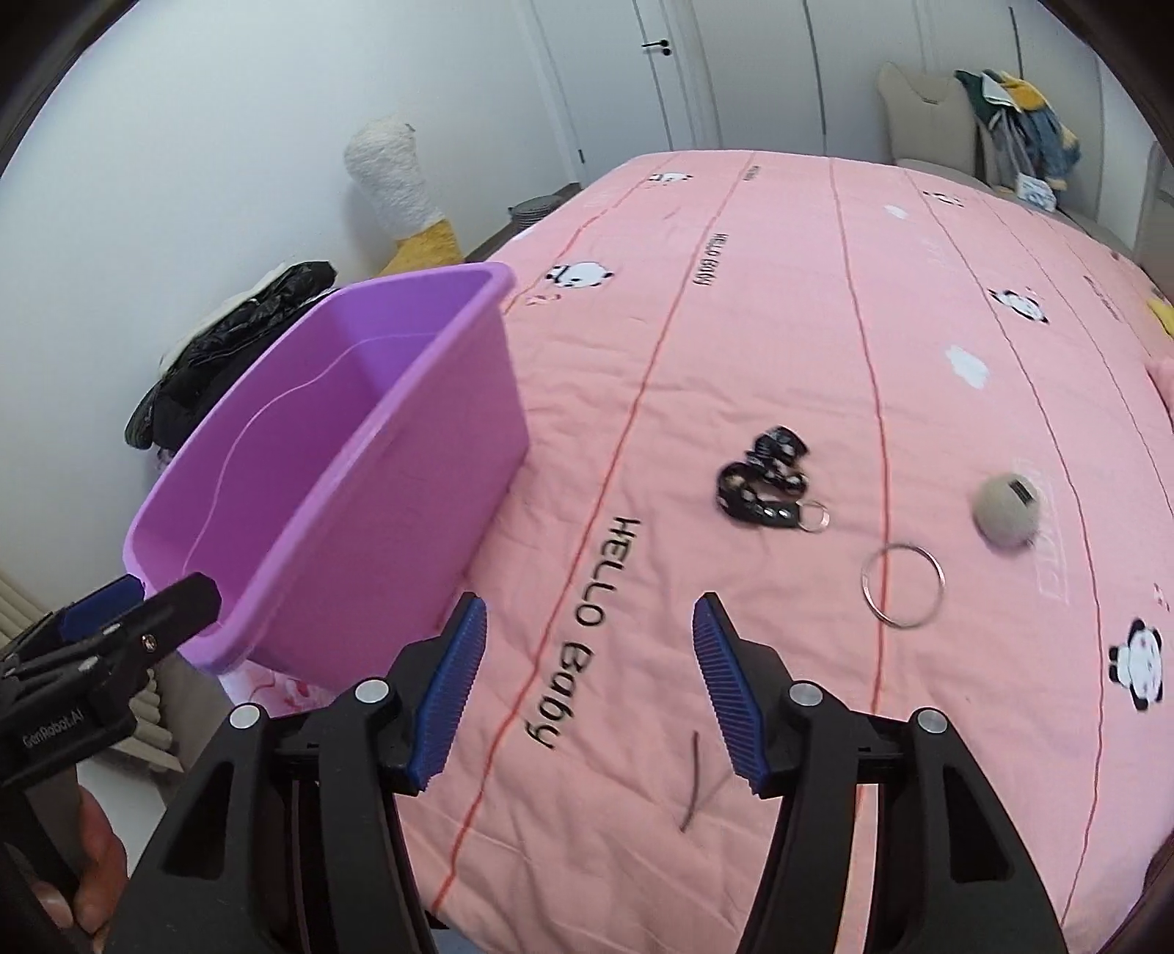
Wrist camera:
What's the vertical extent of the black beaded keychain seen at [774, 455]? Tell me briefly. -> Its top is 36 mm up.
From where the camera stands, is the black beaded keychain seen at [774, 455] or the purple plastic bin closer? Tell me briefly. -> It looks like the purple plastic bin is nearer.
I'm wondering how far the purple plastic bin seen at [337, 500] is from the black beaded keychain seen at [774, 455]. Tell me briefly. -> Best guess: 328 mm.
